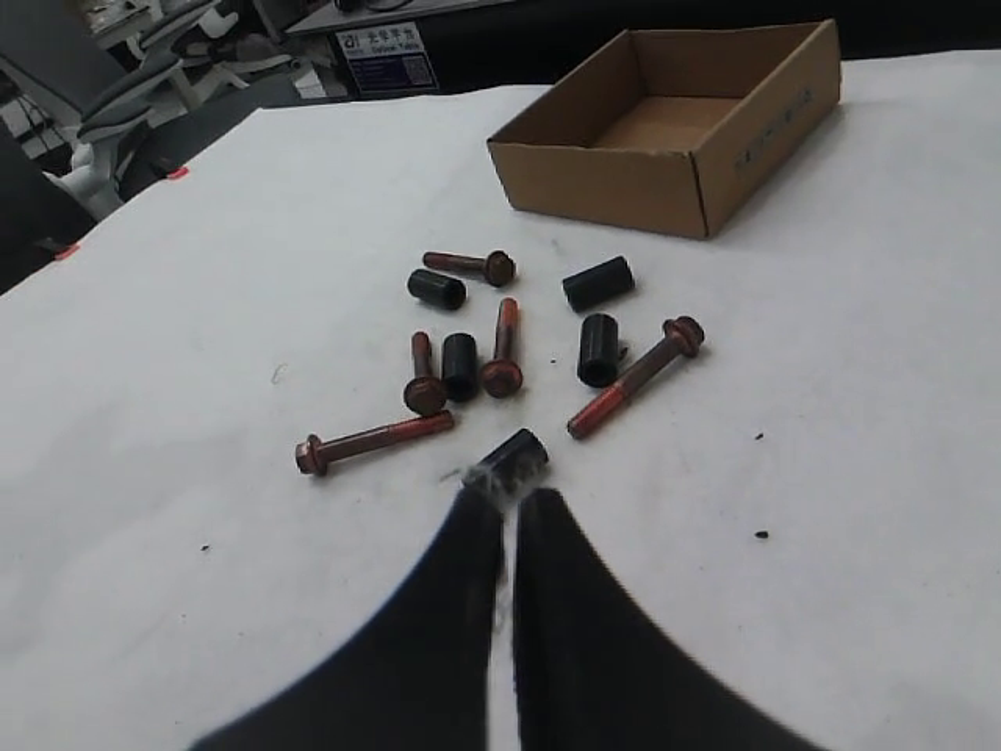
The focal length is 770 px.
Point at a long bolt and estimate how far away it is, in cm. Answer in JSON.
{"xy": [682, 335], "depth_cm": 34.2}
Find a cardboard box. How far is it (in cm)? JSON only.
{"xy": [665, 129], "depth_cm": 51.9}
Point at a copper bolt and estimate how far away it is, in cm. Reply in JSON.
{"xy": [426, 395], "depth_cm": 35.7}
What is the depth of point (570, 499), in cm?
30.8
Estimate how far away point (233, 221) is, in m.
0.65
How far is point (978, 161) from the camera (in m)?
0.39
